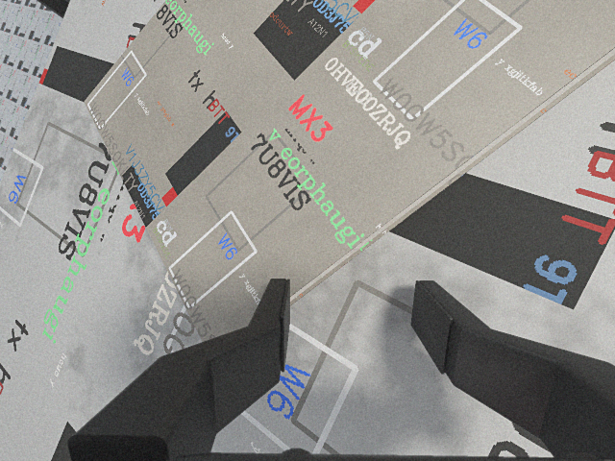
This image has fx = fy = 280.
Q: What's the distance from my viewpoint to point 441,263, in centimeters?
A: Roughly 10.7 centimeters
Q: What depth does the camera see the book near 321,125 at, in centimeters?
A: Roughly 10.8 centimeters
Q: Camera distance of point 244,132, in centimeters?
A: Roughly 12.0 centimeters
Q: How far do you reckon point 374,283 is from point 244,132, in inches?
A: Roughly 3.3 inches
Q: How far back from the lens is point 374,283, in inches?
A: Roughly 4.5 inches
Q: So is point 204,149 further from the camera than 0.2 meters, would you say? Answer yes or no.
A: No
